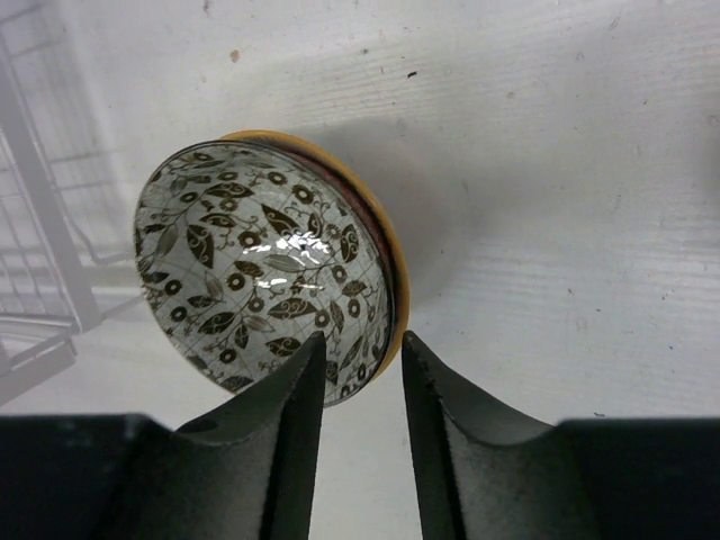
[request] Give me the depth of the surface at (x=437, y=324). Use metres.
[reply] 0.227 m
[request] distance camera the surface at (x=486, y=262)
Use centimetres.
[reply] 20.4 cm
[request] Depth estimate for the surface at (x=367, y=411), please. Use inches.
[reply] 10.6 in
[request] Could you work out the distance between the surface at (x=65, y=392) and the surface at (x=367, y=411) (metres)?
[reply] 0.329 m
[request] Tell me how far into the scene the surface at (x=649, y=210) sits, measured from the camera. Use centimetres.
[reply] 17.0 cm
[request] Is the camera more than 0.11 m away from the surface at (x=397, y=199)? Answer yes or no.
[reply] Yes
